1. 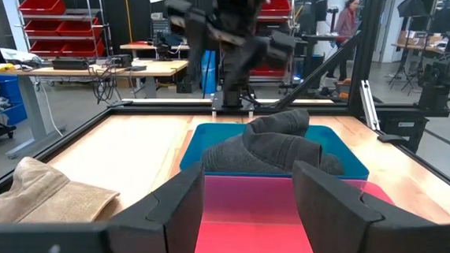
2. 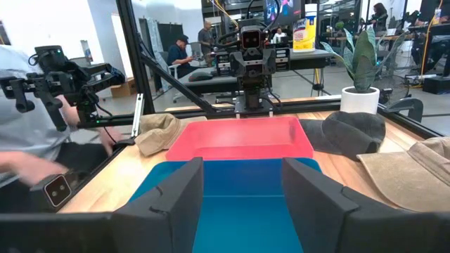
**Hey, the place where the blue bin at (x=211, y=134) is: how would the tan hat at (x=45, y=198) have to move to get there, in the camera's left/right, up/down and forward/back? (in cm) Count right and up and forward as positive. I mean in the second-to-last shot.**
+21.0, +8.3, +17.9

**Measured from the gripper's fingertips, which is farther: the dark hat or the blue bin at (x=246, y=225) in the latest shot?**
dark hat

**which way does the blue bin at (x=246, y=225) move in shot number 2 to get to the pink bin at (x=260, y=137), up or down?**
up

